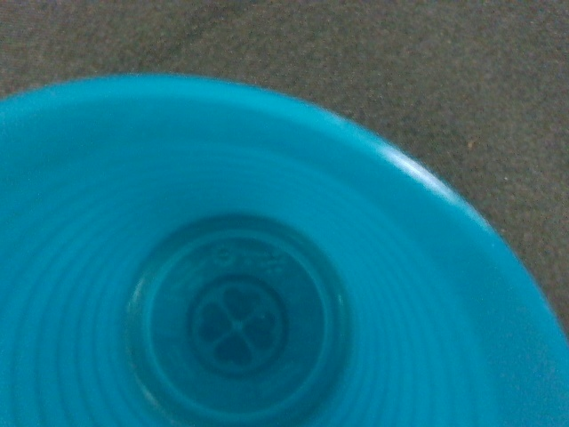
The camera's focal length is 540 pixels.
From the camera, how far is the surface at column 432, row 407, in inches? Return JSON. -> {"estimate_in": 3.1}
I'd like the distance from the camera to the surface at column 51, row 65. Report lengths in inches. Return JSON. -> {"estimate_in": 5.1}
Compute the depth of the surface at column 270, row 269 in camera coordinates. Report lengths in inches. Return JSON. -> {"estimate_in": 5.0}
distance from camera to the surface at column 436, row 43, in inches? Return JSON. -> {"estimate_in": 5.1}
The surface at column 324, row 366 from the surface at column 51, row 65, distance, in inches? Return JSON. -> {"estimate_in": 3.8}
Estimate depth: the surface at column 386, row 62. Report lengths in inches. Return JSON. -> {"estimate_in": 5.1}
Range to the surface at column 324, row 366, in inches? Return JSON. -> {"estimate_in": 5.0}
